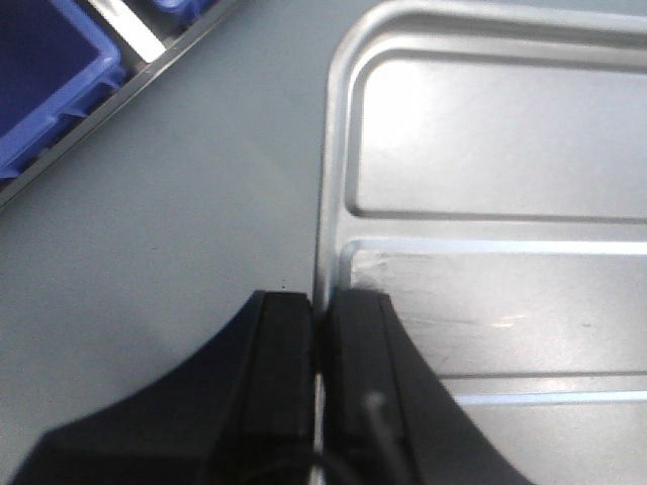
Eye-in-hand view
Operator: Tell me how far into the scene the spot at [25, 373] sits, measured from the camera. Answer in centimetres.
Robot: It's roughly 99.8 centimetres from the lens.
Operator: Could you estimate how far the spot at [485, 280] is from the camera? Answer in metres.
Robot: I'd estimate 0.131 metres.
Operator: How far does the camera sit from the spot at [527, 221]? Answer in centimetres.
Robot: About 13.0 centimetres.
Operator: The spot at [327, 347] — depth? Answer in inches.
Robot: Approximately 4.0 inches.
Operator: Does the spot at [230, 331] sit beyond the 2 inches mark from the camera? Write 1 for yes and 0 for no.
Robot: 1
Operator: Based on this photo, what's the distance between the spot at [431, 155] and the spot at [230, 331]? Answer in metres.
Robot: Just about 0.066 metres.
